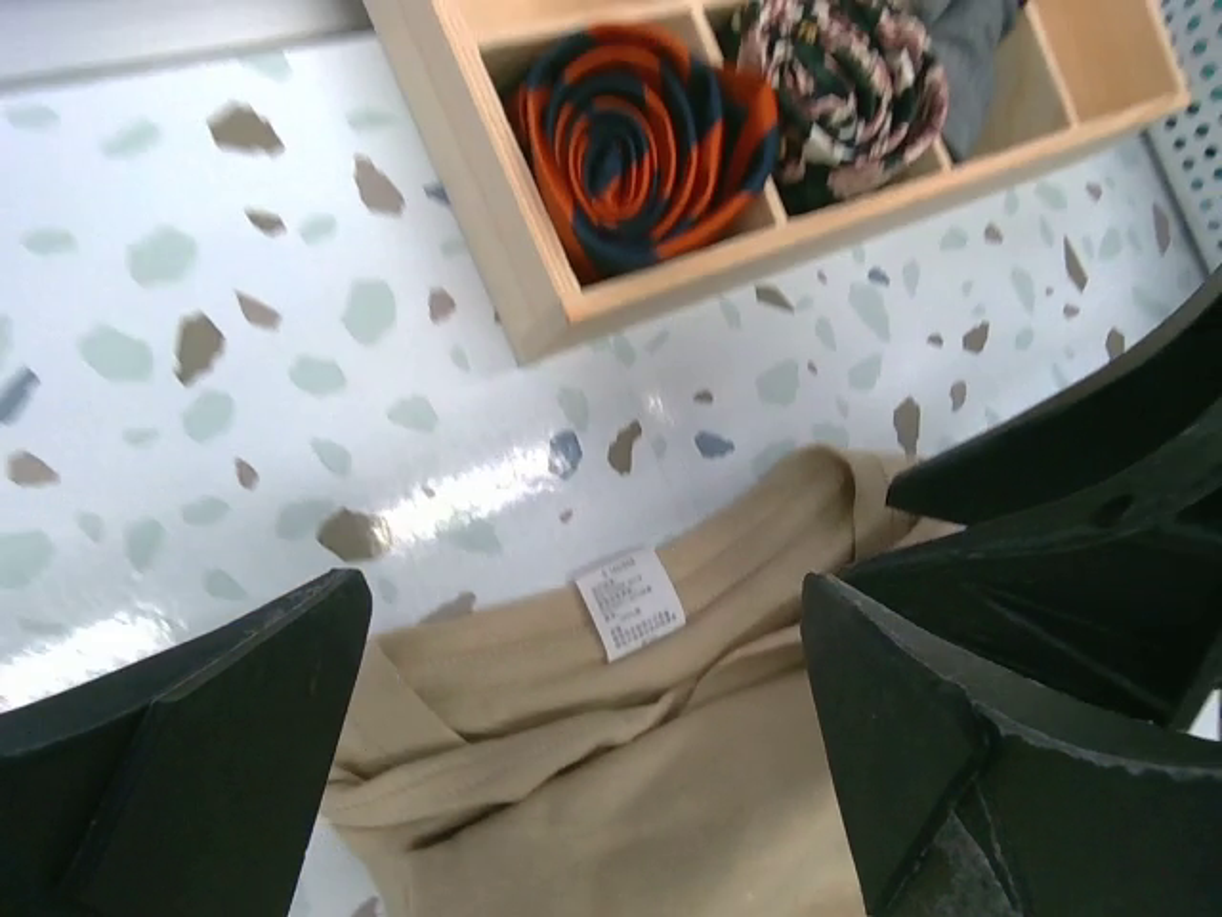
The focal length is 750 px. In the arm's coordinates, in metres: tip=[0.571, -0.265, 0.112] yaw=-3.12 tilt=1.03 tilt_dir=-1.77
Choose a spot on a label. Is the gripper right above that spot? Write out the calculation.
Label: pixel (631, 593)
Spot straight below the gripper: (491, 583)
Gap right in the picture ≈ 0.047 m
Gap up in the picture ≈ -0.003 m
Picture right, in the arm's axes = (cos(yaw), sin(yaw)) = (cos(-3.12), sin(-3.12)) = (-1.000, -0.022)
Picture up, in the arm's axes = (-sin(yaw), cos(yaw)) = (0.022, -1.000)
Move = gap right · picture right + gap up · picture up = 0.047 · (-1.000, -0.022) + (-0.003) · (0.022, -1.000) = (-0.047, 0.002) m
Target = tip + move = (0.571, -0.265) + (-0.047, 0.002) = (0.524, -0.263) m
Distance to move = √((-0.047)² + 0.002²) = 0.047 m
Lined up (within 0.02 m)? 0.047 ≥ 0.02, so no
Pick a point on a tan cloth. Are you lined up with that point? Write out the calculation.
Tan cloth: pixel (520, 774)
Spot straight below the gripper: (491, 583)
Gap right in the picture ≈ 0.005 m
Gap up in the picture ≈ -0.053 m
Picture right, in the arm's axes = (cos(yaw), sin(yaw)) = (cos(-3.12), sin(-3.12)) = (-1.000, -0.022)
Picture up, in the arm's axes = (-sin(yaw), cos(yaw)) = (0.022, -1.000)
Move = gap right · picture right + gap up · picture up = 0.005 · (-1.000, -0.022) + (-0.053) · (0.022, -1.000) = (-0.006, 0.053) m
Target = tip + move = (0.571, -0.265) + (-0.006, 0.053) = (0.565, -0.212) m
Distance to move = √((-0.006)² + 0.053²) = 0.053 m
Lined up (within 0.02 m)? 0.053 ≥ 0.02, so no
